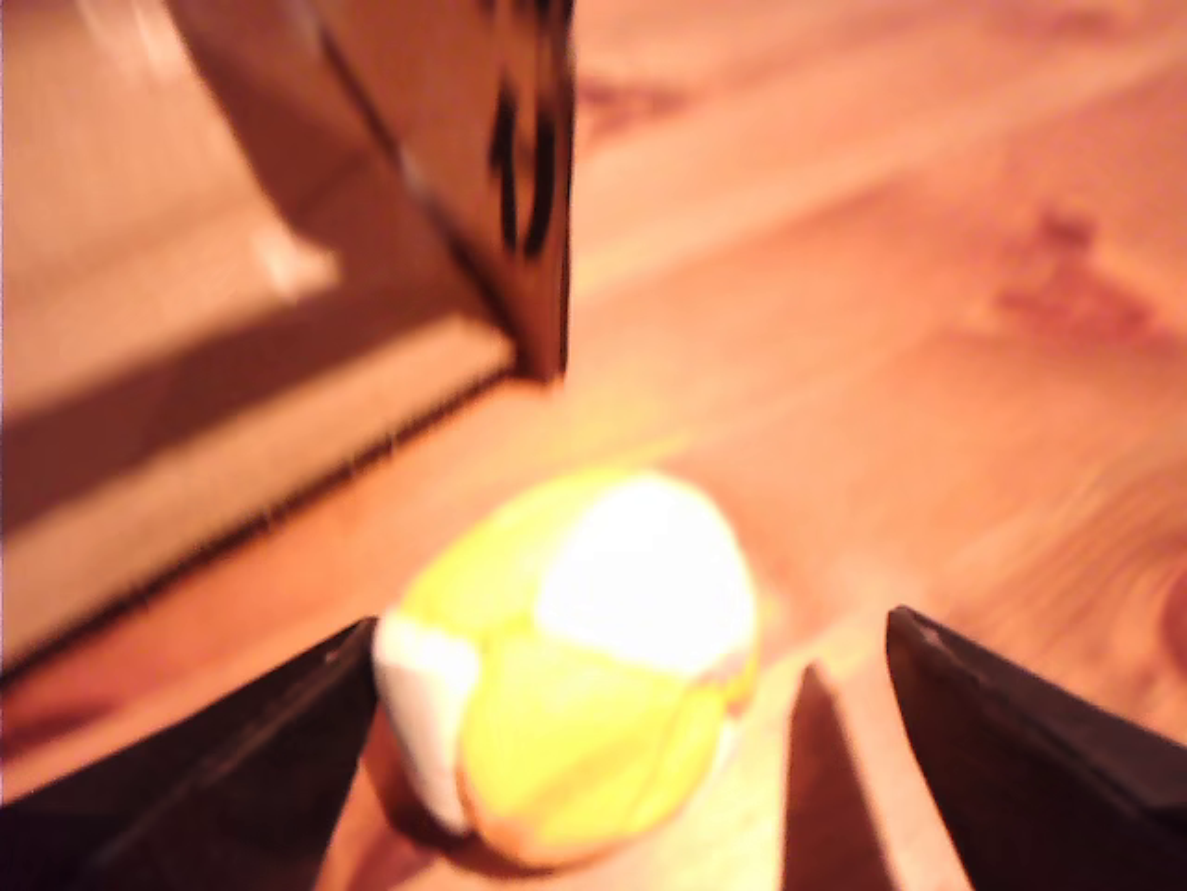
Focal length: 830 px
Grasp planning: width of the footbag? Measure in centimeters. Use a full sentence. To fit around the footbag, the fingers should spread 5.2 cm.
Camera-to-footbag range? Measure in centimeters. Use a full sentence. As far as I can tell, the footbag is 10.2 cm from the camera.
